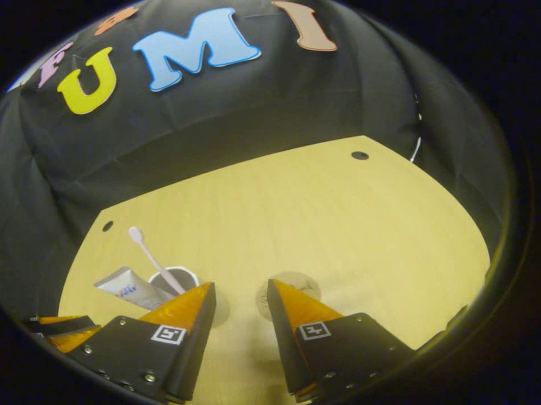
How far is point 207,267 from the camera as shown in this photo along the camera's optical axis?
28.5 centimetres

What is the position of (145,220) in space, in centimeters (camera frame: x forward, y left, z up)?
(46.2, 36.8, -5.3)

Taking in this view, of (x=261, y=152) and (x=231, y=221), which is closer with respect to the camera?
(x=231, y=221)

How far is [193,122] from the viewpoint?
18.83 inches

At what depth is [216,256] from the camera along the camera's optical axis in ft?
0.996

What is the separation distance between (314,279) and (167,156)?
0.583m

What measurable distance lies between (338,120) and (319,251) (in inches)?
20.39

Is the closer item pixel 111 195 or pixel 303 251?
pixel 303 251

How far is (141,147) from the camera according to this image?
49.2 cm

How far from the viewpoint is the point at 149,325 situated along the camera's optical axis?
56mm

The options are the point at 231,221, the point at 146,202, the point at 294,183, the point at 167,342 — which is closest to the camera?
the point at 167,342

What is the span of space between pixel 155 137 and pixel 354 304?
0.680 metres

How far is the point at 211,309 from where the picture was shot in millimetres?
110

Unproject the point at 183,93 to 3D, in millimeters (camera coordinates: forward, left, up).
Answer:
(409, 224, 370)

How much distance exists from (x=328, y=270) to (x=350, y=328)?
18.3 cm

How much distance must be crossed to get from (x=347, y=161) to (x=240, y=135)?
32.3 cm

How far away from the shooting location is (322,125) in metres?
0.559

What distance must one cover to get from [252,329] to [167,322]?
162mm

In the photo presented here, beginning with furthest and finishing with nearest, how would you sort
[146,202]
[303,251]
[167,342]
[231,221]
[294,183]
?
[146,202] > [294,183] > [231,221] > [303,251] > [167,342]

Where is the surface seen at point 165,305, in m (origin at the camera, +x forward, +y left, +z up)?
(0.087, 0.064, -0.075)

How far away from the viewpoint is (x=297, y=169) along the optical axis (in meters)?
0.491

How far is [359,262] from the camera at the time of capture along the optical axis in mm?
239

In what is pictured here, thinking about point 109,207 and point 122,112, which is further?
point 109,207
